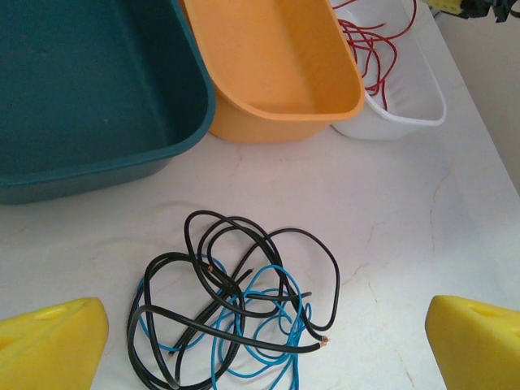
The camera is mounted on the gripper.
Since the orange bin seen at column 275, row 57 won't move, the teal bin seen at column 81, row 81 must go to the right in the image to meet it.
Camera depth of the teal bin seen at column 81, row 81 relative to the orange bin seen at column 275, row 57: closer.
